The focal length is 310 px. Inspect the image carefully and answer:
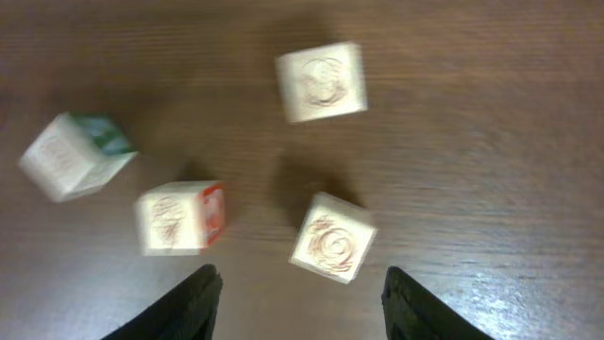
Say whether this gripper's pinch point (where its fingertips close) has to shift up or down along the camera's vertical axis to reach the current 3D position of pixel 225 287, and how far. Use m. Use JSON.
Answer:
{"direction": "down", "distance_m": 0.038}

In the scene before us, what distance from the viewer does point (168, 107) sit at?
175mm

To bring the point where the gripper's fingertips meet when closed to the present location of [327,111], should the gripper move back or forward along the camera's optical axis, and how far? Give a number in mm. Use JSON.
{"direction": "forward", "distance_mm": 43}

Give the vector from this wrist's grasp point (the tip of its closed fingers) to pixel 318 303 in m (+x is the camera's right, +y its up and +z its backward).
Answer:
(0.012, -0.046, -0.088)

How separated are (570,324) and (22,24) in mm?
356

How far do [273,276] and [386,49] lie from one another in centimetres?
14.2

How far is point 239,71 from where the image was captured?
6.61 inches

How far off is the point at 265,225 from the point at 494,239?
12.7 cm

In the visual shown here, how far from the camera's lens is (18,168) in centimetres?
19.1

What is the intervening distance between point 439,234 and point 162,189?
0.151m

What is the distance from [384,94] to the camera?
16.2 centimetres

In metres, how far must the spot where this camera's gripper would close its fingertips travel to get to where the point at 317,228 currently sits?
0.050

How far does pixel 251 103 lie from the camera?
170 mm

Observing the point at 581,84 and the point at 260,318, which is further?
the point at 260,318

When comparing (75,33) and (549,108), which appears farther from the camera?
(75,33)

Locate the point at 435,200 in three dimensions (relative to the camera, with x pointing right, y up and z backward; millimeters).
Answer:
(74, -17, -166)

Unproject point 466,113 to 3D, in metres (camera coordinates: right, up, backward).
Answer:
(0.087, 0.029, -0.159)

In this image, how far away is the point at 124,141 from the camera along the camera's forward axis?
0.179 m

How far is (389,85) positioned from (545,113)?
0.080 m

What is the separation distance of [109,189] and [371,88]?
0.166 m

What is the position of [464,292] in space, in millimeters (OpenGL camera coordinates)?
(94, -70, -172)

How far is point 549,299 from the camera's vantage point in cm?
16.8

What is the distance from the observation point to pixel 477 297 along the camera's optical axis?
0.563ft

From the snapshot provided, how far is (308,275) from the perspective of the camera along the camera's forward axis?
0.181 m
